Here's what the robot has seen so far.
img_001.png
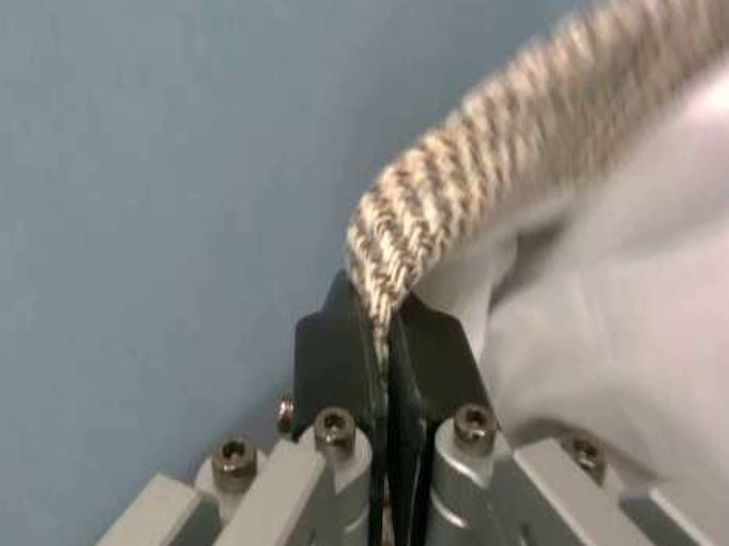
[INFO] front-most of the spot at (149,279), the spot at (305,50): the spot at (149,279)
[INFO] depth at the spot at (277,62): 42 cm
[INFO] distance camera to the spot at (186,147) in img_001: 38 cm
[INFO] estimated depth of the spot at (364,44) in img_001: 48 cm
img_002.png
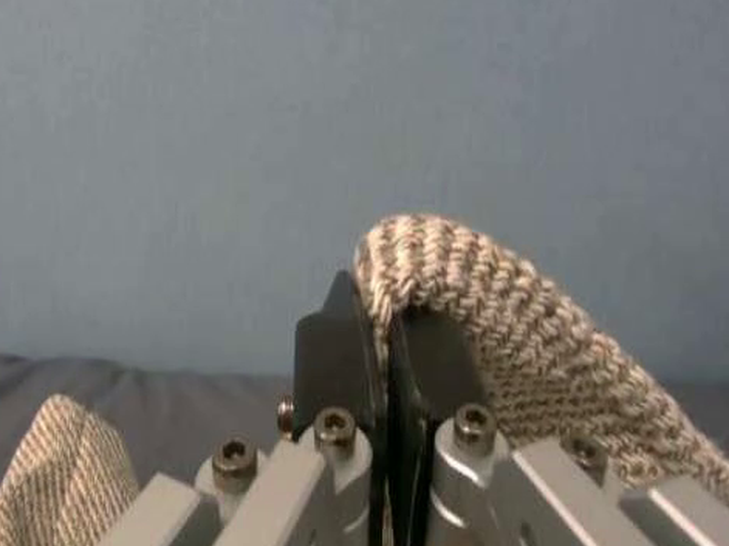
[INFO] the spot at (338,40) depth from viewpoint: 46 cm
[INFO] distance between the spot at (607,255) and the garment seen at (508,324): 47 cm
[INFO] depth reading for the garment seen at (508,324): 12 cm
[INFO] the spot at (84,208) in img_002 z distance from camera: 50 cm
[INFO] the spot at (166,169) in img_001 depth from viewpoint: 37 cm
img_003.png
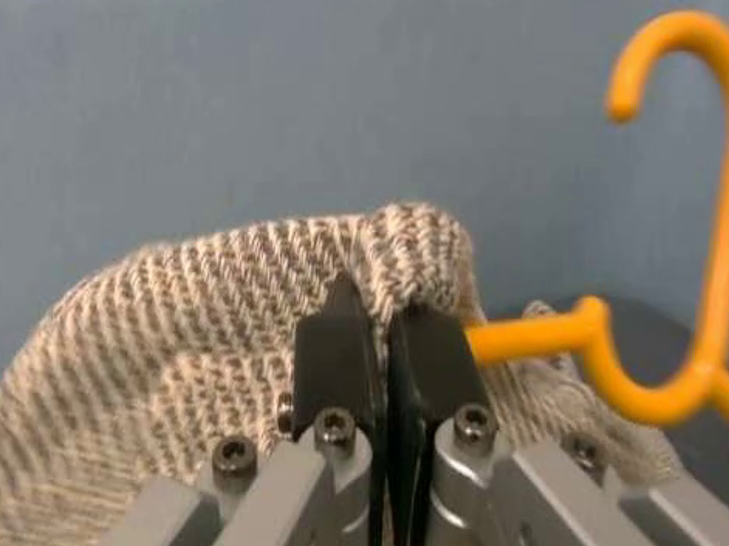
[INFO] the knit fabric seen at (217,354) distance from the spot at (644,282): 74 cm
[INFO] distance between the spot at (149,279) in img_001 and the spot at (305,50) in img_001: 20 cm
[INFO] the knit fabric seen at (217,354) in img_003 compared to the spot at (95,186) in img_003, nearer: the knit fabric seen at (217,354) in img_003
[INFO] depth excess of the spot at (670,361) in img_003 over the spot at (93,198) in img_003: 14 cm
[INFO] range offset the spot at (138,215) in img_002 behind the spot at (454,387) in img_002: 40 cm
